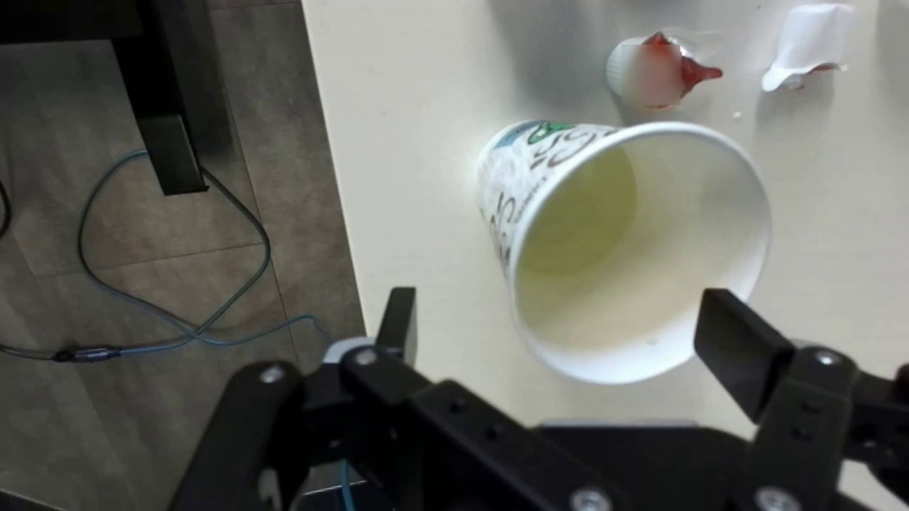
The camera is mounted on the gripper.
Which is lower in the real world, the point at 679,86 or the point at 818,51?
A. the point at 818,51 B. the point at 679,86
A
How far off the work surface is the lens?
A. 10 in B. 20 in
A
